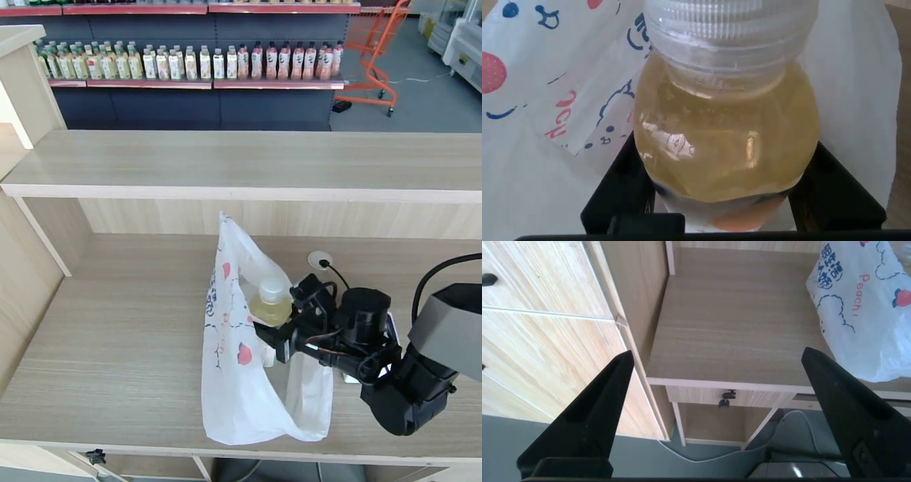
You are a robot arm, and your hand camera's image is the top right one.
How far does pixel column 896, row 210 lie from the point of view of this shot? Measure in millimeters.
156 mm

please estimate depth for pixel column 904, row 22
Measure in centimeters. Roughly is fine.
26 cm

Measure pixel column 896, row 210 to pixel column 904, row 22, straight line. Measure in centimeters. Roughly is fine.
23 cm

